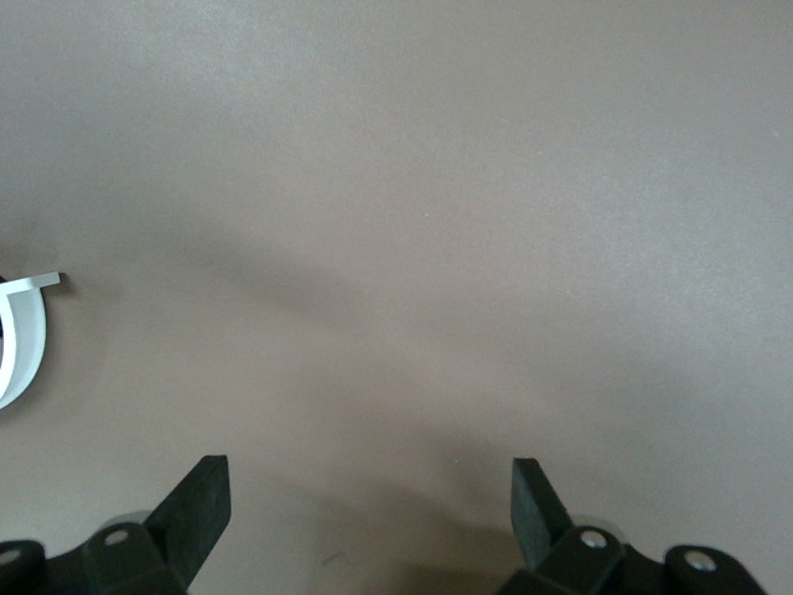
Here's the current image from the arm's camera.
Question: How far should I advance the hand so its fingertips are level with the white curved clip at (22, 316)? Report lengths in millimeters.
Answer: 132 mm

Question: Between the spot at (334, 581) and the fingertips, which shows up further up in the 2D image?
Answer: the fingertips

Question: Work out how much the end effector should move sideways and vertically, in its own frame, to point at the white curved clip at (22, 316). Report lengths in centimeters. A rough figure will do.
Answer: left 22 cm, up 4 cm

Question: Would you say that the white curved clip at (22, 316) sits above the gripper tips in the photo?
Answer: yes

